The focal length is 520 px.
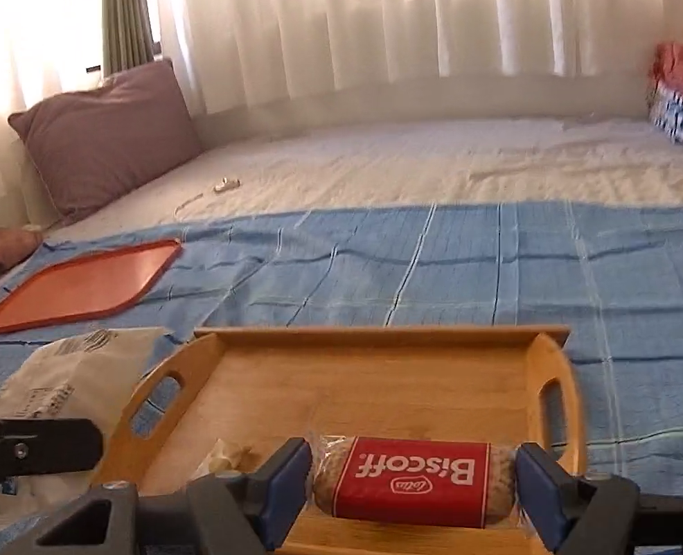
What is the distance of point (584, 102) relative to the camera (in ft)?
4.581

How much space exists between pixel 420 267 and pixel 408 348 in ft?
0.630

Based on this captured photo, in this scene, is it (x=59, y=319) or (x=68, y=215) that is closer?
(x=59, y=319)

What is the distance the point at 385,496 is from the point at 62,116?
1530 mm

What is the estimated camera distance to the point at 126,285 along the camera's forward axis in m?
0.771

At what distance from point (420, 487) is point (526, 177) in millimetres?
916

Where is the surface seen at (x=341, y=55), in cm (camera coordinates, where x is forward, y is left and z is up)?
(156.5, 1.7, 71.8)

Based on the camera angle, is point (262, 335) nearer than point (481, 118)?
Yes

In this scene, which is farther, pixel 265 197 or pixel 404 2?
pixel 404 2

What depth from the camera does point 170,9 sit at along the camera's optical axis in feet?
5.405

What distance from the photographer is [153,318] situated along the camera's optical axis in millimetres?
645

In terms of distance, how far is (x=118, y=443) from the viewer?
15.03 inches

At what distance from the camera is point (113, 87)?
4.779 ft

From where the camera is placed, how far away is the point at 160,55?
5.709 ft

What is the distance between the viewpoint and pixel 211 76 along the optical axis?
5.650 ft

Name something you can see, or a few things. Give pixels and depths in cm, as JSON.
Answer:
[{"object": "orange tray", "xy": [81, 287], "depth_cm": 81.3}, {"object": "red Biscoff packet", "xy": [412, 491], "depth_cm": 12.5}, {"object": "small pale snack", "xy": [226, 456], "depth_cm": 36.6}, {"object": "purple pillow", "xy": [109, 134], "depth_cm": 142.8}]

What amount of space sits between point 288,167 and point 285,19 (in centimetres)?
63.2

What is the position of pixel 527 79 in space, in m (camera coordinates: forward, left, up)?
(1.423, -0.544, 0.617)
